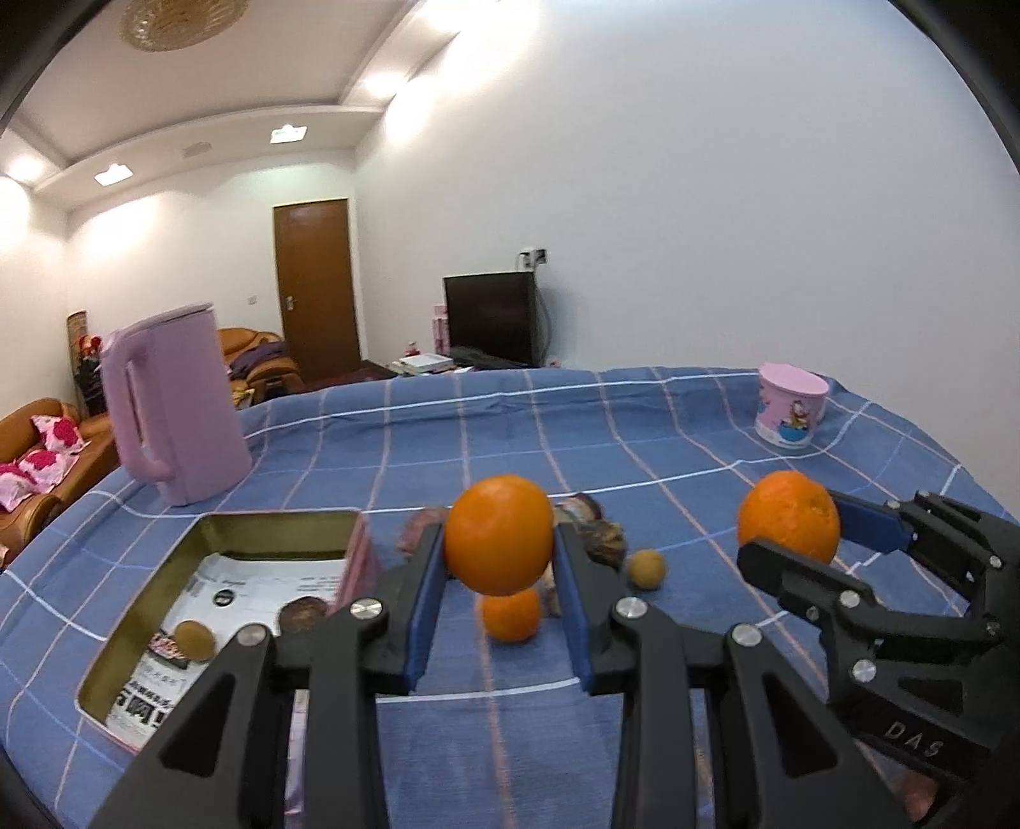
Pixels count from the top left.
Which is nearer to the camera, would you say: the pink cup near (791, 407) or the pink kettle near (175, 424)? pink kettle
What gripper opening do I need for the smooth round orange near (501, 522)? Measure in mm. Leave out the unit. 32
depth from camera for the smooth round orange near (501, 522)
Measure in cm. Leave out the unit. 10.9
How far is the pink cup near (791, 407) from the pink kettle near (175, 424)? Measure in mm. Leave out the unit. 700
